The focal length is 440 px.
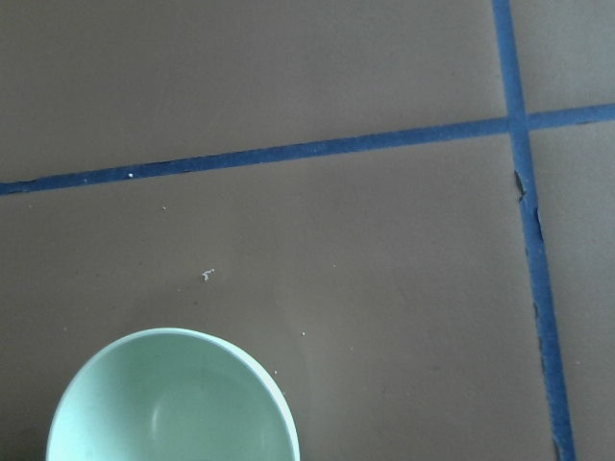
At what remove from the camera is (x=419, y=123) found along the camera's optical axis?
0.902 feet

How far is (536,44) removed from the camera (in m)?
0.268

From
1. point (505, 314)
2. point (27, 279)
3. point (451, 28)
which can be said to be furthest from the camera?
point (27, 279)

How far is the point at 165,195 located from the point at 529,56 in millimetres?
246

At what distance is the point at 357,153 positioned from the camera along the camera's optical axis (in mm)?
280

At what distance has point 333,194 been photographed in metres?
0.280

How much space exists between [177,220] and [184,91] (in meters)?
0.090

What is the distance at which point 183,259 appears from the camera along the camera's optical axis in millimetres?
293

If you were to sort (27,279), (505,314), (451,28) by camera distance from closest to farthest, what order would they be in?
(505,314), (451,28), (27,279)

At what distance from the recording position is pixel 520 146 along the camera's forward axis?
26.3 centimetres

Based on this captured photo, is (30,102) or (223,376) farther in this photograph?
(30,102)

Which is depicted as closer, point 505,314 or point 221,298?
point 505,314

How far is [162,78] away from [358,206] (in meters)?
0.165

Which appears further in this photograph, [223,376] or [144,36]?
[144,36]

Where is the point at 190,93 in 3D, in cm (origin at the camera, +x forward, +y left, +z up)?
(30.5, 8.1, 9.3)

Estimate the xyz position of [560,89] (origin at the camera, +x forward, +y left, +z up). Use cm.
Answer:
(26.3, -14.9, 8.3)

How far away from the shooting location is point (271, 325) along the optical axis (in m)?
0.277

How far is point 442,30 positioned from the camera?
0.279m

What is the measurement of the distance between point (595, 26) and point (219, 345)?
0.284 meters

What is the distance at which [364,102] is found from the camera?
11.14 inches

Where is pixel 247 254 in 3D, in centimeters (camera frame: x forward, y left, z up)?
(28.5, 3.9, -1.7)

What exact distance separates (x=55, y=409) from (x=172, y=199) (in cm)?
16.1

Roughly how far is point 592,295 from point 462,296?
0.069 m
